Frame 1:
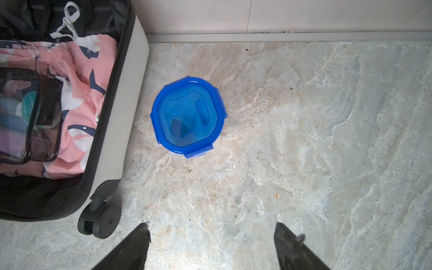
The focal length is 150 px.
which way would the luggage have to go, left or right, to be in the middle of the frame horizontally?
right
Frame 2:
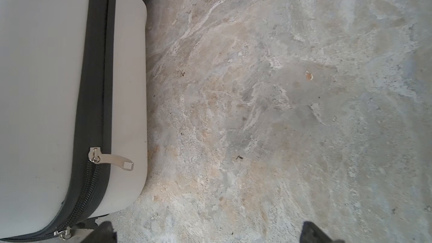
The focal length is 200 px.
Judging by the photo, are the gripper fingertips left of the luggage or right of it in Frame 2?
right
